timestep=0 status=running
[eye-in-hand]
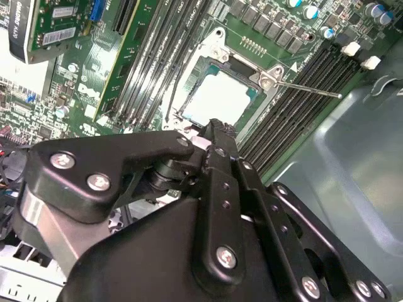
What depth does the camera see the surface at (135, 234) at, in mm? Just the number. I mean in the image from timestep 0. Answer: 64
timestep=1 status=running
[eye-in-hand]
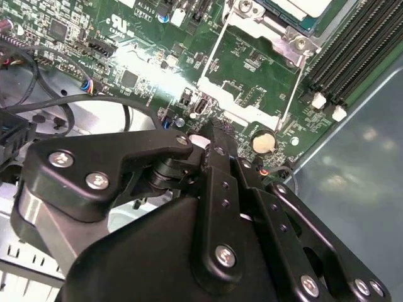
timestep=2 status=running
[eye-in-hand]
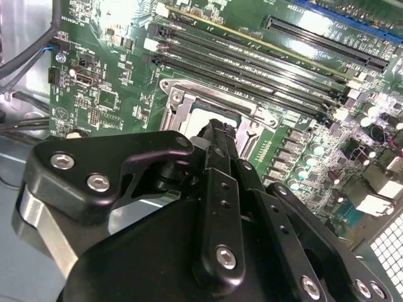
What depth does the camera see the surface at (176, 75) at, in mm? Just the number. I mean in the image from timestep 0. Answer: 207
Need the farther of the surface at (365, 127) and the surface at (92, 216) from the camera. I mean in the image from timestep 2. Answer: surface at (365, 127)
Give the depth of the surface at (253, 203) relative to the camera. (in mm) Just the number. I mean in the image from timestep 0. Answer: 98
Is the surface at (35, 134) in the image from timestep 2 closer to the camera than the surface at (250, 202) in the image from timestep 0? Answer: nope
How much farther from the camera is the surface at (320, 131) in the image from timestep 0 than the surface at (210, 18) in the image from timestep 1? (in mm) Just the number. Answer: 56
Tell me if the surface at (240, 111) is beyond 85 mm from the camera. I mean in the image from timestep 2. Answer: yep
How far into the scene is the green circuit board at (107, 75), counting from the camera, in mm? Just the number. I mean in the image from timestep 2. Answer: 205
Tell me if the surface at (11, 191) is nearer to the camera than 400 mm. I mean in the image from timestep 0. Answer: yep
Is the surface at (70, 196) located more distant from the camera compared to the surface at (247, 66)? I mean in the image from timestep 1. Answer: nope
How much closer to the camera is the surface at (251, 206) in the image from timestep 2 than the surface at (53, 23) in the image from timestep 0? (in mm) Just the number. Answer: 40
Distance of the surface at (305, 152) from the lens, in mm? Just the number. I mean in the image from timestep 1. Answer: 224
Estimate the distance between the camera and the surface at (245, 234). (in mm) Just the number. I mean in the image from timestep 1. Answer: 85
